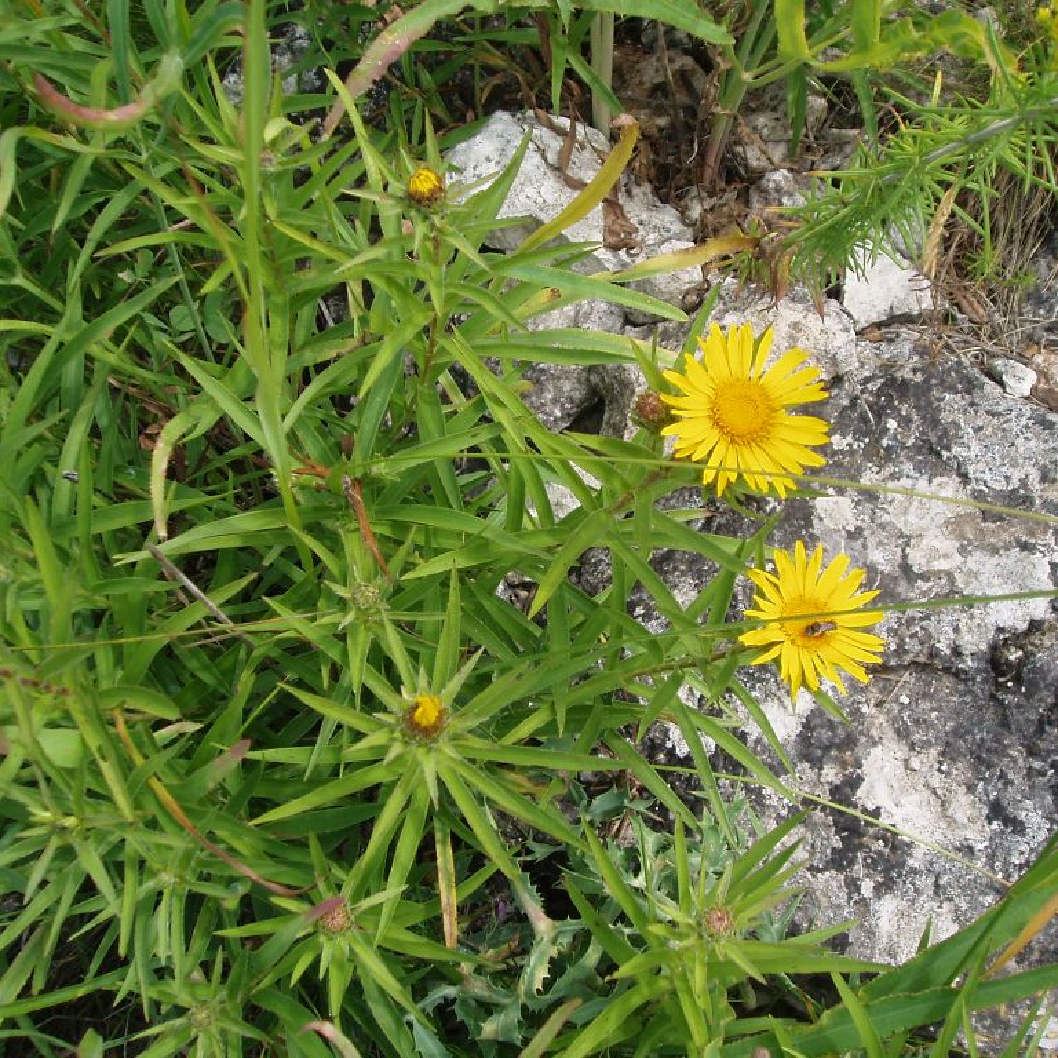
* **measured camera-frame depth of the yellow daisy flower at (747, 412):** 26.0 cm
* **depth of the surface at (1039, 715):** 32.3 cm
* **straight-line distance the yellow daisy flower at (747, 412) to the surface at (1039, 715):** 12.4 cm
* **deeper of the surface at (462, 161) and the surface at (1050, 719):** the surface at (462, 161)
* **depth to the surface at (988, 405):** 34.8 cm
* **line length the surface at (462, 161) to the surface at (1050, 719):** 22.2 cm
